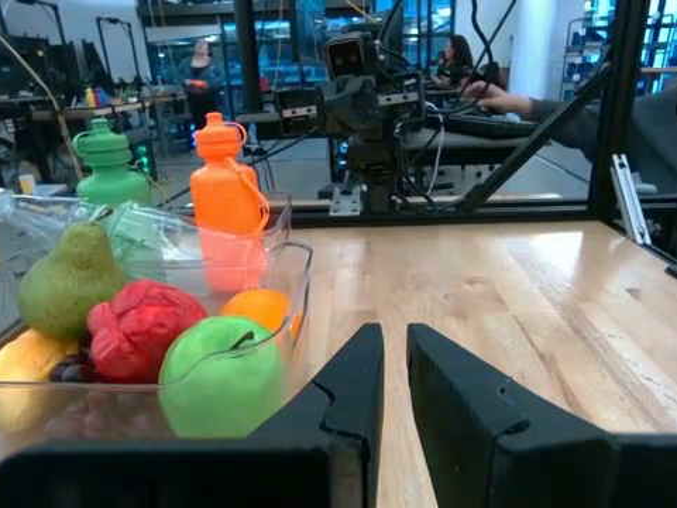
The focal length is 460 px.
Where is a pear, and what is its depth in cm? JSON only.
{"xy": [74, 280], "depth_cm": 33.5}
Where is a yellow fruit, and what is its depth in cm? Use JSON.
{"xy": [11, 408], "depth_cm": 27.9}
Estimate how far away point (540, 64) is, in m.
5.074
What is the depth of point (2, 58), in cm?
401.6
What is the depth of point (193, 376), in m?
0.258
